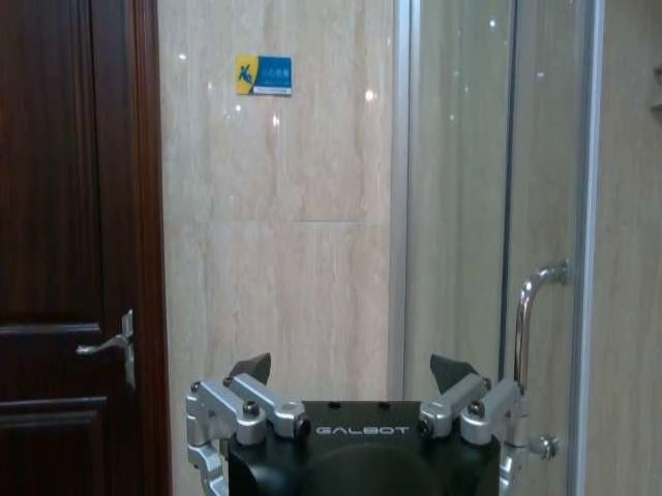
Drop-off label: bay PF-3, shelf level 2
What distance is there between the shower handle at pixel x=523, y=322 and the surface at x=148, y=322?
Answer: Approximately 70.2 cm.
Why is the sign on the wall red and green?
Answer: It isn't; it's yellow and blue.
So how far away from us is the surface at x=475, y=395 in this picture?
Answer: Depth: 14.4 cm.
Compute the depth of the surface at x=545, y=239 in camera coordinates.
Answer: Maybe 36.2 cm.
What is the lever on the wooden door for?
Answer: Opening the door
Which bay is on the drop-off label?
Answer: The label gives the bay as PF-3.
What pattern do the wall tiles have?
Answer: The wall tiles have a beige, marble-like pattern with faint vertical streaks.
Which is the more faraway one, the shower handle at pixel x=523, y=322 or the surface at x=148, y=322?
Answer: The surface at x=148, y=322, it's more distant.
